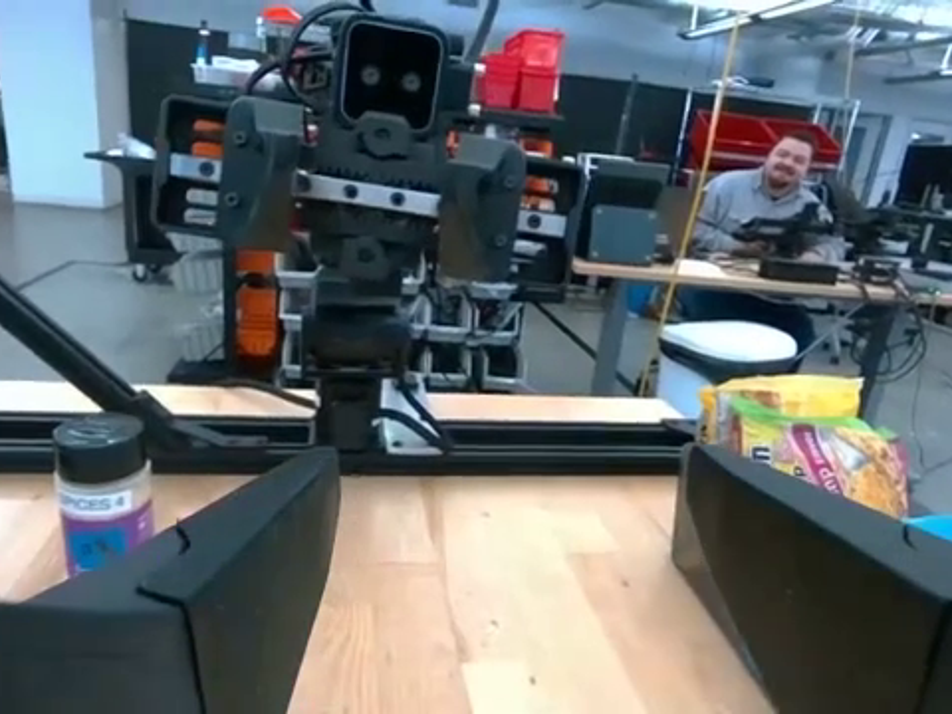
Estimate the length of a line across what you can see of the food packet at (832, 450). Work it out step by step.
Physical span ≈ 12.4 cm
Edge pixels: (727, 409), (904, 479)
Span in pixels = √((904 − 727)² + (479 − 409)²) = 190 px
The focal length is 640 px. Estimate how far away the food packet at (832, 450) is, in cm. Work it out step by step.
Depth = focal length × physical span / span in pixels = 640 × 12.4 / 190 = 41.8 cm
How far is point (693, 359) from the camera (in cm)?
197.7
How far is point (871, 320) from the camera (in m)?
2.62
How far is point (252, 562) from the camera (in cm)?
7.2
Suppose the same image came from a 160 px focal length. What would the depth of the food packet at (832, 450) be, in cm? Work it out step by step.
Depth = focal length × physical span / span in pixels = 160 × 12.4 / 190 = 10.4 cm
